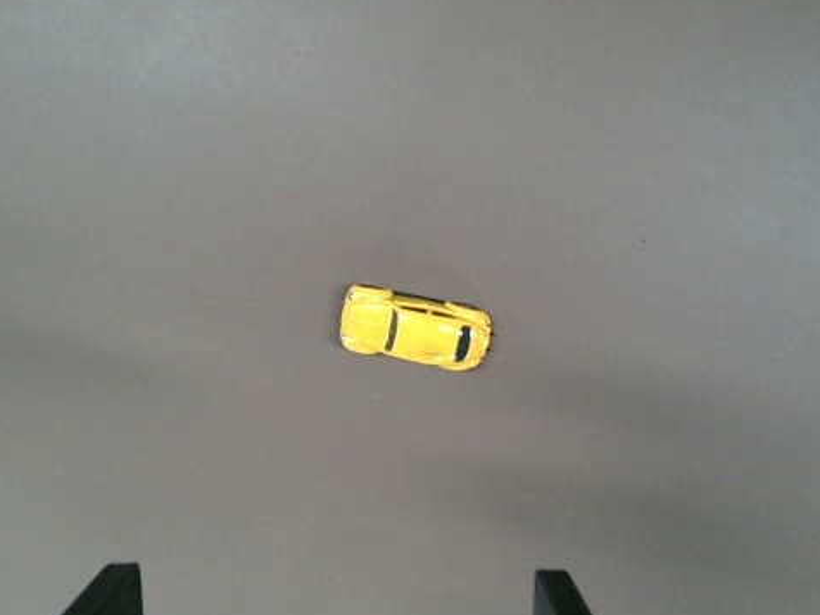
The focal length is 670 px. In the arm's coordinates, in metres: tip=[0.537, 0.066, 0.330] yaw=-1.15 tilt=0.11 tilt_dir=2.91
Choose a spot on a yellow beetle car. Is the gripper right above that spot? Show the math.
Yellow beetle car: at (420, 329)
Going straight down, the gripper lands at: (396, 338)
Offset right in the picture ≈ 0.016 m
Offset up in the picture ≈ 0.007 m
Picture right, in the arm's axes = (cos(yaw), sin(yaw)) = (cos(-1.15), sin(-1.15)) = (0.408, -0.913)
Picture up, in the arm's axes = (-sin(yaw), cos(yaw)) = (0.913, 0.408)
Move = offset right × picture right + offset up × picture up = 0.016 × (0.408, -0.913) + 0.007 × (0.913, 0.408) = (0.013, -0.012) m
Goal = tip + move = (0.537, 0.066) + (0.013, -0.012) = (0.550, 0.054) m
Distance to move = √(0.013² + (-0.012)²) = 0.018 m
Lined up (within 0.02 m)? 0.018 < 0.02, so yes
